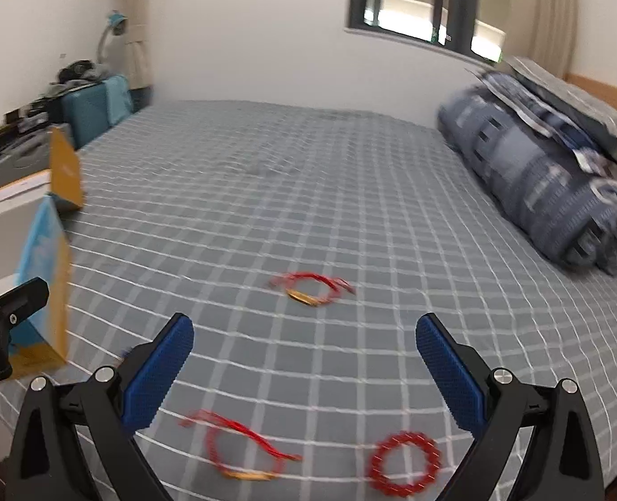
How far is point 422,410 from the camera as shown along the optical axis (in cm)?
23.9

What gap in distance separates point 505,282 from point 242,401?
0.446 meters

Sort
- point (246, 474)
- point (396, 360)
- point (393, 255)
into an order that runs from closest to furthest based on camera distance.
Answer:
point (246, 474) < point (396, 360) < point (393, 255)

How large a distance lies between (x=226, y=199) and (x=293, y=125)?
0.566m

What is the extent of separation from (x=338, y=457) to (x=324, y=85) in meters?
1.228

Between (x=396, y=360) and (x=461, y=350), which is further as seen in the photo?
(x=396, y=360)

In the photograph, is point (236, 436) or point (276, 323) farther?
point (276, 323)

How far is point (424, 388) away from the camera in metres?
0.259

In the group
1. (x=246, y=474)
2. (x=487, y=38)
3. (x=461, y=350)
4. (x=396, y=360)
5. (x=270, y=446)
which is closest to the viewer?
(x=461, y=350)

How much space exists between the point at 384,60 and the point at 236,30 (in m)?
0.665

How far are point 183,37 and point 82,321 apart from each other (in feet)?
4.294

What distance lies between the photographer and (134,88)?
0.967 meters

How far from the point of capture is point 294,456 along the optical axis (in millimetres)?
195

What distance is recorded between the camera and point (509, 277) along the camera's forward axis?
40.7 cm

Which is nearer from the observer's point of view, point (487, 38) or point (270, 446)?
point (270, 446)

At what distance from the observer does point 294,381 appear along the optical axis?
26.0 cm

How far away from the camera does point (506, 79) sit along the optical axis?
2.029 feet

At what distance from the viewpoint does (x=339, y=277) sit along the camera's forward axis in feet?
1.271

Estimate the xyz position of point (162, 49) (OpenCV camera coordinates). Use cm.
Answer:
(-72.3, -98.2, 94.7)

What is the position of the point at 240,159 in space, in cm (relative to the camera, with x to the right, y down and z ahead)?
(-19.1, -25.7, 73.5)

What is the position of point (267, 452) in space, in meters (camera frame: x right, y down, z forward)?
(-0.036, 0.179, 0.196)

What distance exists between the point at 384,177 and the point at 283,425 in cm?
66.1

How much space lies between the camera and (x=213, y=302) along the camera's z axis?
327 millimetres
